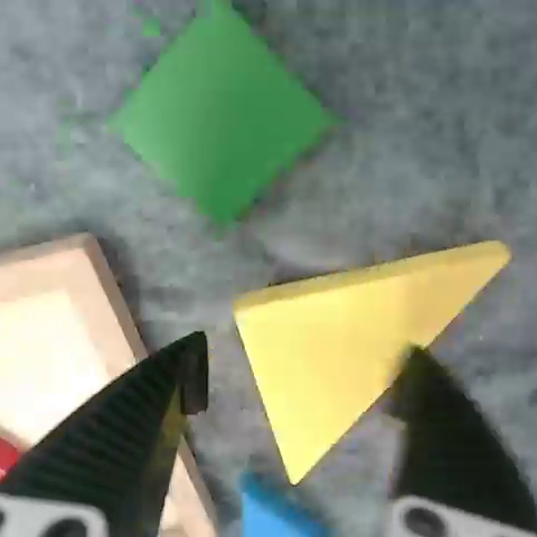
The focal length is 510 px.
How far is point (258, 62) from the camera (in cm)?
10.9
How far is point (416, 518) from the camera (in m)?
0.074
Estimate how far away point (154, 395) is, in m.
0.105
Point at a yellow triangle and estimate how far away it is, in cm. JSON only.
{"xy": [356, 335], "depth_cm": 13.2}
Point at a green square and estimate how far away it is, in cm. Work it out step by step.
Location: (219, 111)
Edges: (160, 53), (276, 175)
Size in pixels = sqrt((276 - 160)^2 + (175 - 53)^2) = 168 px
True size ≈ 3.7 cm
Distance from the camera = focal length * true size / size in pixels = 510 * 3.7 / 168 = 11.2 cm
